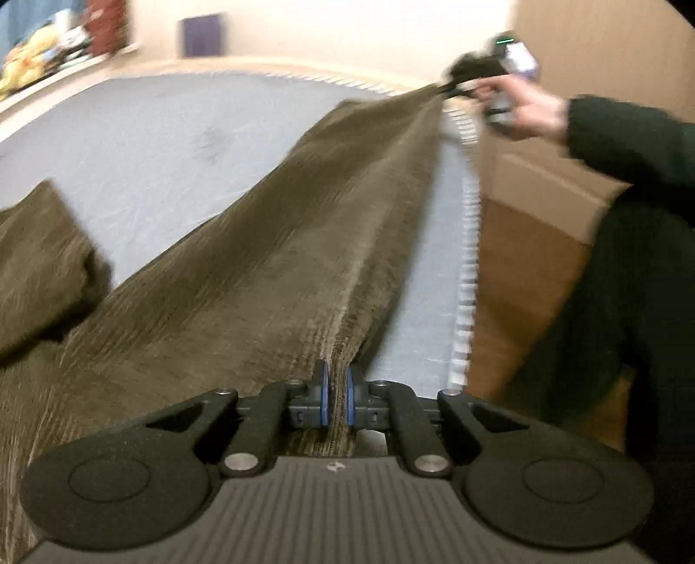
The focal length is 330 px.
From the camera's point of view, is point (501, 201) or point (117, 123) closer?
point (117, 123)

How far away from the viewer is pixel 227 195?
14.56 inches

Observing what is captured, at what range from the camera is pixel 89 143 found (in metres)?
0.492

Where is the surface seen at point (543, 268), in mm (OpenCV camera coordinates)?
(757, -84, 1030)

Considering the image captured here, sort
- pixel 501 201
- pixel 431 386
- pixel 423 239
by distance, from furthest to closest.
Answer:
pixel 501 201 > pixel 423 239 > pixel 431 386

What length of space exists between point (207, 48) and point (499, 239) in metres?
1.460

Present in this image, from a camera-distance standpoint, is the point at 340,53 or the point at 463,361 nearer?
the point at 463,361

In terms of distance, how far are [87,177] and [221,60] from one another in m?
0.791

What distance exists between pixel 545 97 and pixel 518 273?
79.1cm

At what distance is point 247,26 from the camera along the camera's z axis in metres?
1.055

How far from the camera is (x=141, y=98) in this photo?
0.687 metres

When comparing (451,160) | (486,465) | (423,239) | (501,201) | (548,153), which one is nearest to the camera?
(486,465)

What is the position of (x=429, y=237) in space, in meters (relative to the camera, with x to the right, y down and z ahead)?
(0.101, -0.060, 0.347)

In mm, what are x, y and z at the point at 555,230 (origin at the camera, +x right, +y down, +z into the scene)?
(975, -273, 1205)

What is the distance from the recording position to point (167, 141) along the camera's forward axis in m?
0.478

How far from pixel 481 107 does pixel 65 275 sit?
557mm

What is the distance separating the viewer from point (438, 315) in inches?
10.89

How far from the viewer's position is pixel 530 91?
32.6 centimetres

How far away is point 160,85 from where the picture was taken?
2.554ft

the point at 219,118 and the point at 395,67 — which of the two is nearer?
the point at 219,118

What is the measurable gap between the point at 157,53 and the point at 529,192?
6.182 ft

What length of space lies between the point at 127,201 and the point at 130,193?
2.0cm

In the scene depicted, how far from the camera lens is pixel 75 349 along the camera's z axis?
17.7 centimetres
